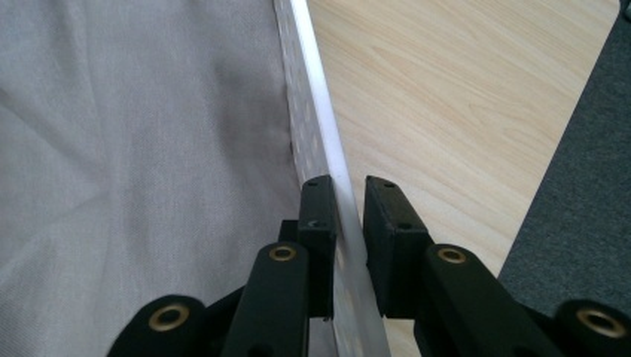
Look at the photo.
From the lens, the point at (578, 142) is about forty-one inches away.
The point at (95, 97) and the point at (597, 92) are fifty-seven inches apart.
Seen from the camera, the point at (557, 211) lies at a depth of thirty-eight inches.
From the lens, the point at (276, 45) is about eight inches away.
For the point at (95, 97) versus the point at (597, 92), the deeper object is the point at (597, 92).
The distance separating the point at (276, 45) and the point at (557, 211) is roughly forty-three inches.
